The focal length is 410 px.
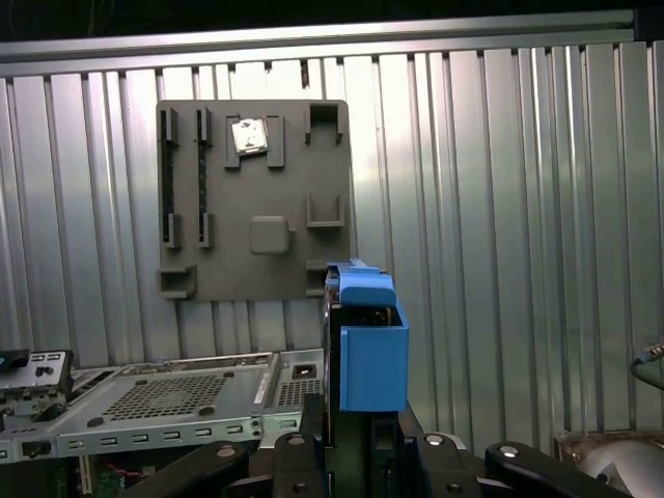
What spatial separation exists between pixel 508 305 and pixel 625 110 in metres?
0.26

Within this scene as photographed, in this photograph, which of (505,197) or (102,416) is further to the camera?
(505,197)

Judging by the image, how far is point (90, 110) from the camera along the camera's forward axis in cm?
44.2

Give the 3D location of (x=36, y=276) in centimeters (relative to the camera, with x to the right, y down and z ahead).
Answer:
(-32.4, 2.4, 44.6)

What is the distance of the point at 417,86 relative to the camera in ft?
1.51

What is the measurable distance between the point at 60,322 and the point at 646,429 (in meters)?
0.69

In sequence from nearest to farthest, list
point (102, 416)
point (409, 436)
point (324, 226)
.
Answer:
1. point (409, 436)
2. point (102, 416)
3. point (324, 226)

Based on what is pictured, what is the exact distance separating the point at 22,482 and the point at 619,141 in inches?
28.90

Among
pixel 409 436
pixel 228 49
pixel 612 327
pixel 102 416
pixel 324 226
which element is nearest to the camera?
pixel 409 436

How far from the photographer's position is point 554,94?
46.7 cm

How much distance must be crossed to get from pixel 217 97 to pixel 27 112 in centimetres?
20.4

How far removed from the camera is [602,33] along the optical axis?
46.5 cm

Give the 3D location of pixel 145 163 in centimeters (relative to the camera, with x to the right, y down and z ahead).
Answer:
(-20.4, -10.0, 44.7)

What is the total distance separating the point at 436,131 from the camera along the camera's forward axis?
462 millimetres

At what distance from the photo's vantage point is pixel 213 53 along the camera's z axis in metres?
0.45

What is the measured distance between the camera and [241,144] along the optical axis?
431 mm

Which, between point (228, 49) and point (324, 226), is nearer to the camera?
point (324, 226)

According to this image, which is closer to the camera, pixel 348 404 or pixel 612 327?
pixel 348 404

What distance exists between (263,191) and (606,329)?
0.43 m

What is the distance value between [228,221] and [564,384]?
43.1 cm

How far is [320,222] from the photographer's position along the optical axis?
16.24 inches

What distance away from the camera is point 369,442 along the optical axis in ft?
0.40

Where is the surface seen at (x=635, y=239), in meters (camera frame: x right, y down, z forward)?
(0.356, -0.018, 0.476)
